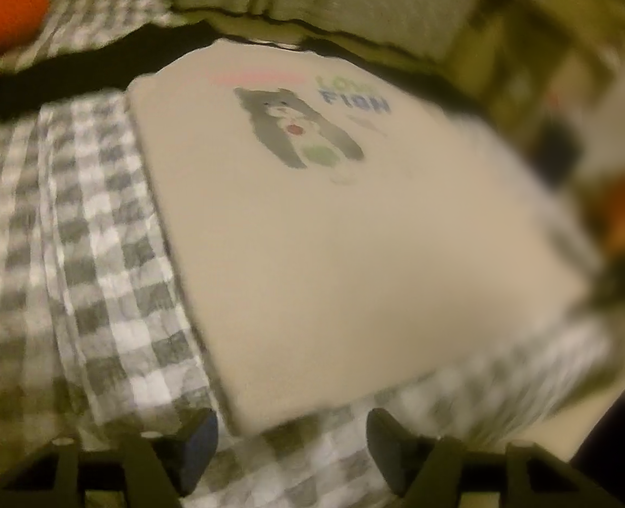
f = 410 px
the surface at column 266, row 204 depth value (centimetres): 27
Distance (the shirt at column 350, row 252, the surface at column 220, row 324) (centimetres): 10
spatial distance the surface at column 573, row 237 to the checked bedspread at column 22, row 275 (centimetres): 58
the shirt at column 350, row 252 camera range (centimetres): 27
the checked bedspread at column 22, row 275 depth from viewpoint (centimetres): 19
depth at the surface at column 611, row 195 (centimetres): 143
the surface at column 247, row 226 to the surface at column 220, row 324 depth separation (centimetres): 5
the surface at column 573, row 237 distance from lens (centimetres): 46
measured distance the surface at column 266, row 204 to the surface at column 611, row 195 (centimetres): 178
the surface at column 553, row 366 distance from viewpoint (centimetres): 31
